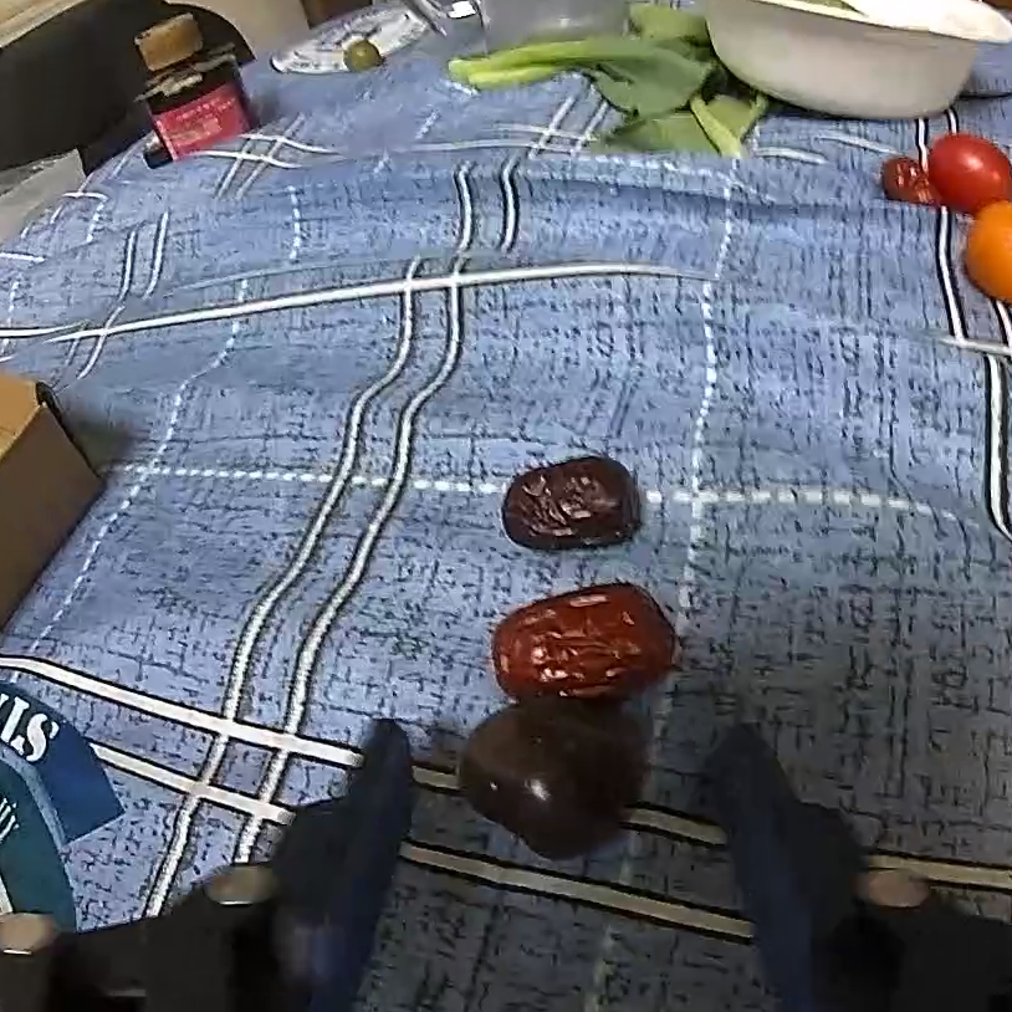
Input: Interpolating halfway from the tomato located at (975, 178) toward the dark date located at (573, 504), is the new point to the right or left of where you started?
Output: left
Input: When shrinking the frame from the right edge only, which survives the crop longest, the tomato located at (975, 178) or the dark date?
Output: the dark date
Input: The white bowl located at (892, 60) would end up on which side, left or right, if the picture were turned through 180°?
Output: left
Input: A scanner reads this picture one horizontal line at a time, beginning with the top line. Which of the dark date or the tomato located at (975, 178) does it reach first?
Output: the tomato
